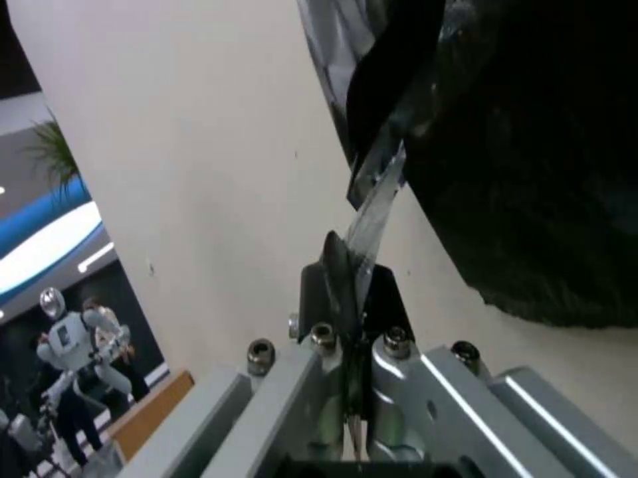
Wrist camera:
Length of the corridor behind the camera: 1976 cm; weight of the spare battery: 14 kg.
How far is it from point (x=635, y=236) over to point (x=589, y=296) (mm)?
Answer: Roughly 51 mm.
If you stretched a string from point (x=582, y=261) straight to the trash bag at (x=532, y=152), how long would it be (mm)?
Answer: Roughly 73 mm.
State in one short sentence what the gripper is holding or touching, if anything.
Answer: The gripper is pinching a piece of thin, shiny black plastic.
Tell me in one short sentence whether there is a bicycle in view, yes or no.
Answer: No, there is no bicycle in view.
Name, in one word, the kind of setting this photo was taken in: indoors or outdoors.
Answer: Indoors
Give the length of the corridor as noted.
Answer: 1976 cm
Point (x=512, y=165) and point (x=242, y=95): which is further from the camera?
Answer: Point (x=242, y=95).
